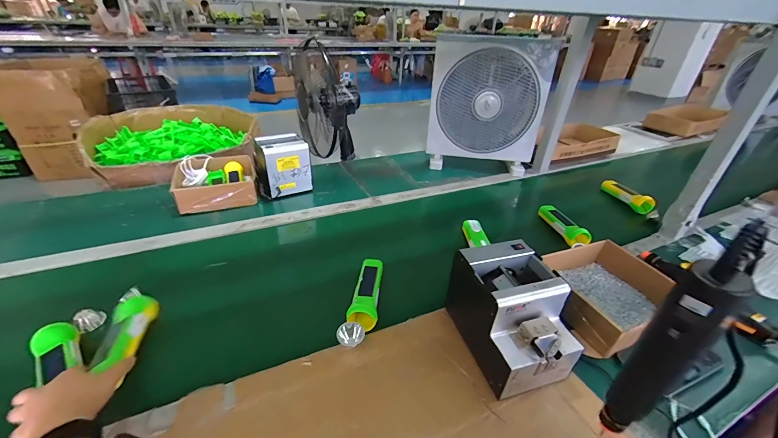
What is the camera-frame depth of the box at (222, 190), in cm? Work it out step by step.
Edges: (170, 187), (255, 177)
Actual span parallel to the image plane ≈ 24.6 cm
Span in pixels = sqrt((255 - 170)^2 + (187 - 177)^2) = 86 px
Focal length ≈ 330 px
Depth = focal length * actual span / span in pixels = 330 * 24.6 / 86 = 94.4 cm
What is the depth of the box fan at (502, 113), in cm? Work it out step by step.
Edges: (515, 36), (515, 176)
Actual span parallel to the image plane ≈ 46.1 cm
Span in pixels = 176 - 36 = 140 px
Depth = focal length * actual span / span in pixels = 330 * 46.1 / 140 = 108.7 cm
